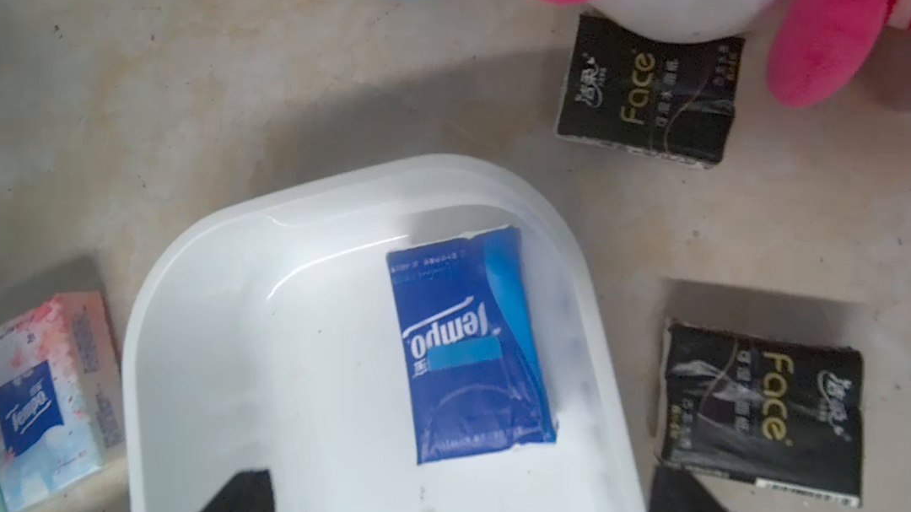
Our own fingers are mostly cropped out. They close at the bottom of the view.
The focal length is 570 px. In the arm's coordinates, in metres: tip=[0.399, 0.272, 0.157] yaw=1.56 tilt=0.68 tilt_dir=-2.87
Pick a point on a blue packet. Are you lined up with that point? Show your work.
Blue packet: pixel (477, 387)
Where the gripper would land if lowered vertically: (507, 398)
Error right in the picture ≈ -0.010 m
Error up in the picture ≈ 0.003 m
Picture right, in the arm's axes = (cos(yaw), sin(yaw)) = (cos(1.56), sin(1.56)) = (0.011, 1.000)
Picture up, in the arm's axes = (-sin(yaw), cos(yaw)) = (-1.000, 0.011)
Move = error right × picture right + error up × picture up = -0.010 × (0.011, 1.000) + 0.003 × (-1.000, 0.011) = (-0.003, -0.010) m
Goal = tip + move = (0.399, 0.272) + (-0.003, -0.010) = (0.396, 0.262) m
Length of the move = √((-0.003)² + (-0.010)²) = 0.010 m
Lined up (within 0.02 m)? 0.010 < 0.02, so yes
